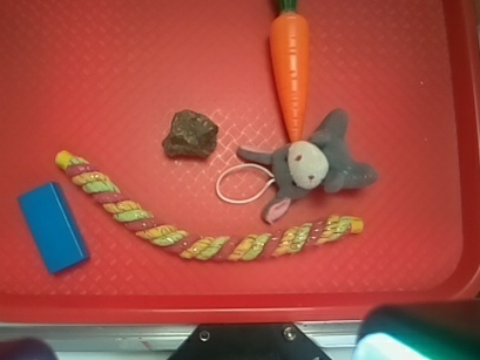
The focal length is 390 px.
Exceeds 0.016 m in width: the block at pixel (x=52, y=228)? Yes
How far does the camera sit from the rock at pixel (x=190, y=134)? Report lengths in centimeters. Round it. Around 26 cm.
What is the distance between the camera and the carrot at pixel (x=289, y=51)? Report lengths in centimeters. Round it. I'd say 27 cm.
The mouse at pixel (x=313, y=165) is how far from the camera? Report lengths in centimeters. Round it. Around 24 cm.
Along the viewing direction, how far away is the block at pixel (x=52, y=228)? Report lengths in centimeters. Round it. Close to 27 cm.
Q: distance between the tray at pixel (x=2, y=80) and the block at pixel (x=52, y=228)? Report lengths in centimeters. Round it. Around 12 cm, point to point.
